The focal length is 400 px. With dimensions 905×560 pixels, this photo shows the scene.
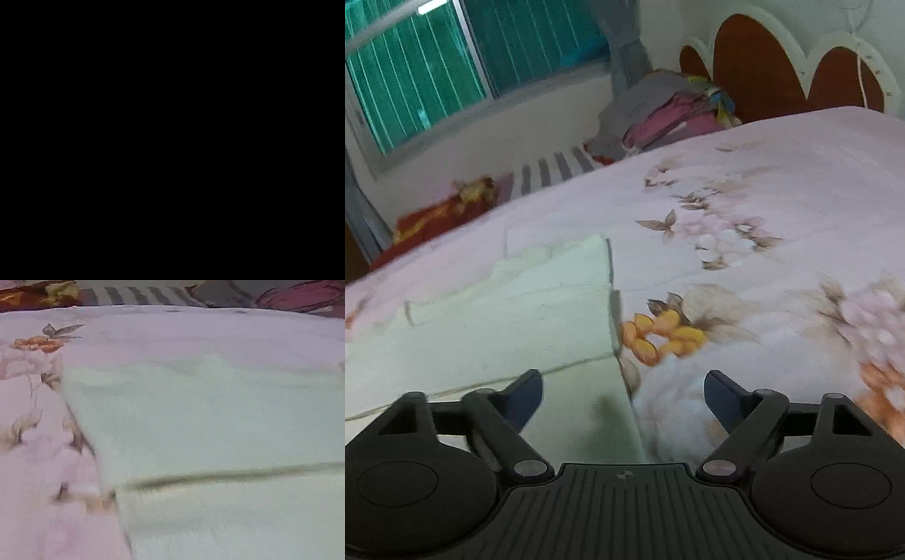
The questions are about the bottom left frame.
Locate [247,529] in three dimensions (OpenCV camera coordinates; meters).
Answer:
(0.038, 0.055, 0.193)

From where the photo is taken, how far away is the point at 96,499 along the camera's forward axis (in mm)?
202

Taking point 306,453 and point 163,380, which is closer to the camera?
point 306,453

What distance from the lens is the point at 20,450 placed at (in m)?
0.232

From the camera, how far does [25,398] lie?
0.287 meters

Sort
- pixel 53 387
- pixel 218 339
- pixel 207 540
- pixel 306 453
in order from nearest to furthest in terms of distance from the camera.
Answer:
pixel 207 540, pixel 306 453, pixel 53 387, pixel 218 339

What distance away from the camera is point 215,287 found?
1.767 metres

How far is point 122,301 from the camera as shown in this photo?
1.637 m

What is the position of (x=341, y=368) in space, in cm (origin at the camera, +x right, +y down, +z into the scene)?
(18.9, -6.6, 42.1)

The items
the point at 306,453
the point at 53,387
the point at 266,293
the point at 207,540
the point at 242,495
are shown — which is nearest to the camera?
the point at 207,540

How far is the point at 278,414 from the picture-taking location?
0.300 m

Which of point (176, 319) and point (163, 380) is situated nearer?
point (163, 380)

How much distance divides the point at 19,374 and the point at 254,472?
0.212m

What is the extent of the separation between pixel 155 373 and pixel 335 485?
0.174 metres

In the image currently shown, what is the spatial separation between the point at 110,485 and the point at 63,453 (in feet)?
0.133

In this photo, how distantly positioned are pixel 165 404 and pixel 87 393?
60 millimetres

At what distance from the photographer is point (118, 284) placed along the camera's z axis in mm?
1903

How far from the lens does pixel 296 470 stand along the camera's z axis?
24.2cm

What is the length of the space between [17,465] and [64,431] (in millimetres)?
42

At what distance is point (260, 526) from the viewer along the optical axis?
7.70 inches

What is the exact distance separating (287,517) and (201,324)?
320 mm

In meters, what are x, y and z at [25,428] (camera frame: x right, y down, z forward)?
(-0.098, 0.003, 0.253)

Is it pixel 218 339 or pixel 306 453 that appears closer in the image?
pixel 306 453
